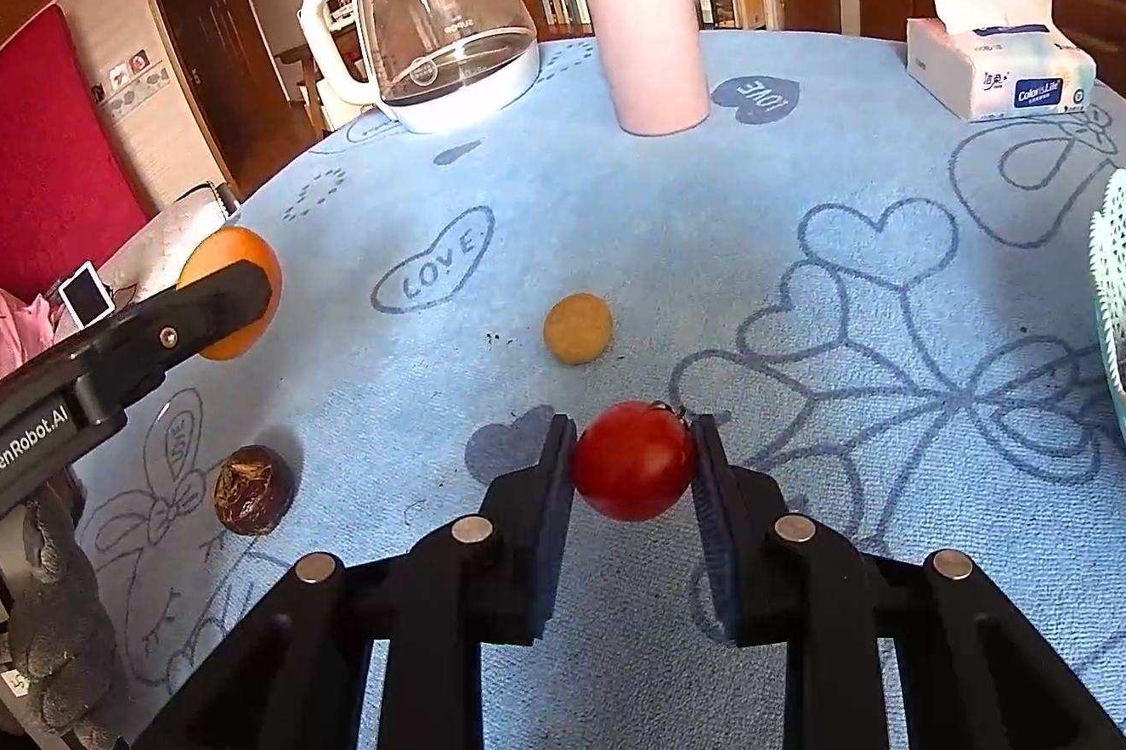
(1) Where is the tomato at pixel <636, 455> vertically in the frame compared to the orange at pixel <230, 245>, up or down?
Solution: Down
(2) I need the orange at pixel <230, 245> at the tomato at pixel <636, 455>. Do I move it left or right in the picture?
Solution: Right
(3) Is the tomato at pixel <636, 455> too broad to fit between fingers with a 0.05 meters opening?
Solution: No
